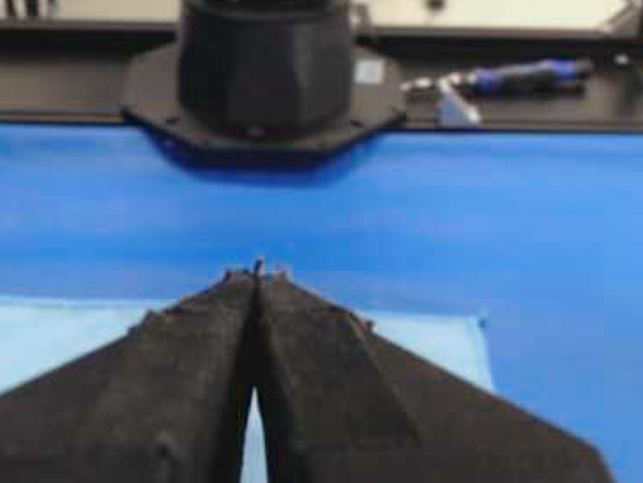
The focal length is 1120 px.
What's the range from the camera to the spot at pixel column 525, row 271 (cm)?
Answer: 65.5 centimeters
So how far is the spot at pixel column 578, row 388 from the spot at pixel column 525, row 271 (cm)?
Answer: 53.4 centimeters
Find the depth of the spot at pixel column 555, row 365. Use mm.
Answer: 135 millimeters
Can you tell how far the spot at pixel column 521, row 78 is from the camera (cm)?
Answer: 86.0 centimeters
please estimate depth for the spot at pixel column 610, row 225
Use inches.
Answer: 27.8 inches
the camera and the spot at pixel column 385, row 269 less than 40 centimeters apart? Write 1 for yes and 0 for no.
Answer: 0
